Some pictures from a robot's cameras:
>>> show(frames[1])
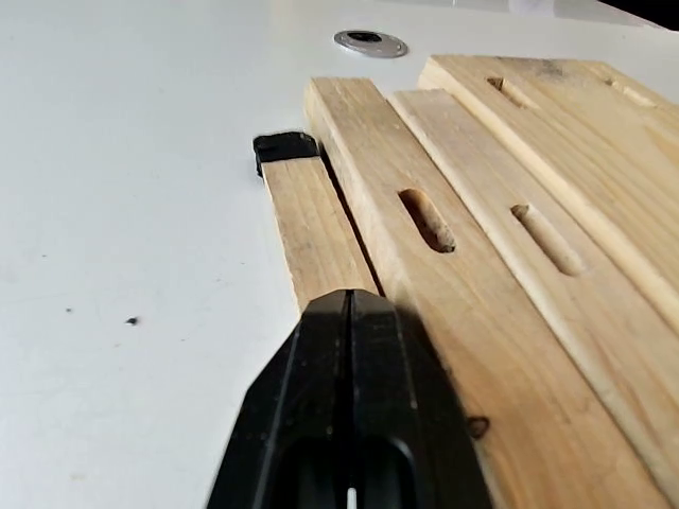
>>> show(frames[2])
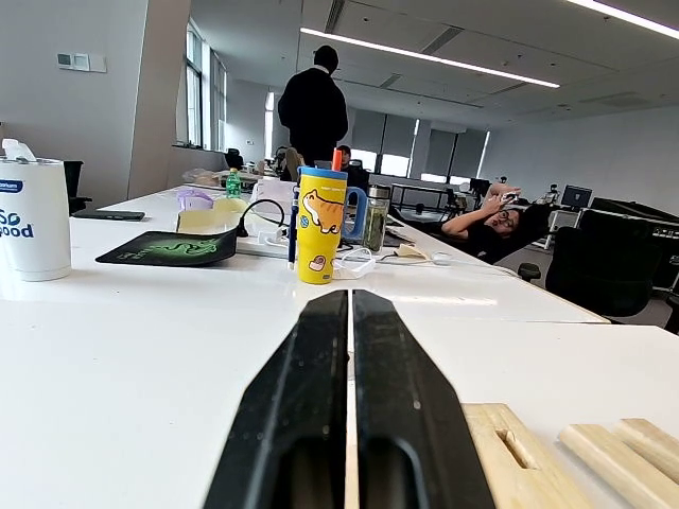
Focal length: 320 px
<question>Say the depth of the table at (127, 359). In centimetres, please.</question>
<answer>32 cm</answer>
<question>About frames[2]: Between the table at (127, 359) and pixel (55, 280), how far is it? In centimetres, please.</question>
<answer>27 cm</answer>
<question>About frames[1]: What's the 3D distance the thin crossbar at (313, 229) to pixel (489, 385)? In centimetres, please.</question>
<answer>7 cm</answer>
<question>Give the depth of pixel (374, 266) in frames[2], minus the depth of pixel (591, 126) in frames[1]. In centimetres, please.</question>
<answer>59 cm</answer>
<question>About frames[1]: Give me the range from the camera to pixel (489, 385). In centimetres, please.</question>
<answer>7 cm</answer>
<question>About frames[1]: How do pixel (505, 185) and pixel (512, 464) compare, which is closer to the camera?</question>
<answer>pixel (512, 464)</answer>
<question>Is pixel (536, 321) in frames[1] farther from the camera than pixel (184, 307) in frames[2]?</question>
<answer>no</answer>
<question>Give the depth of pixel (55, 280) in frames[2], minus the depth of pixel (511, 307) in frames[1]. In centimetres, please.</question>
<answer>39 cm</answer>
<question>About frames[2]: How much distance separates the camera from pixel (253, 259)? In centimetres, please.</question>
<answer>69 cm</answer>
